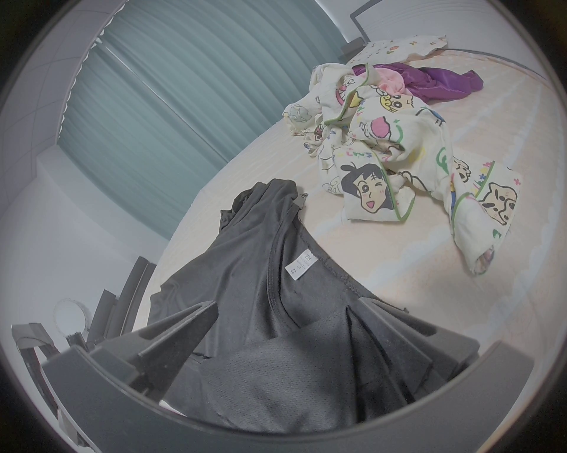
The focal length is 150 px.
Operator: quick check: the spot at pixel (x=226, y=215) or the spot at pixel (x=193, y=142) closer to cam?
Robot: The spot at pixel (x=226, y=215).
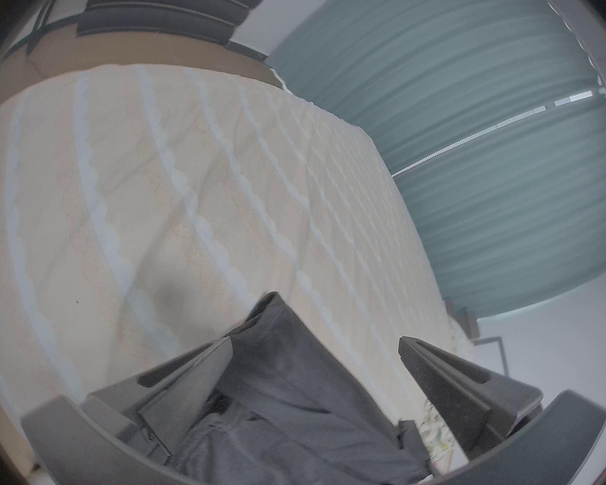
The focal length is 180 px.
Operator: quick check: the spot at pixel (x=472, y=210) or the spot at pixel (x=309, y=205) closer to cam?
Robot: The spot at pixel (x=309, y=205).
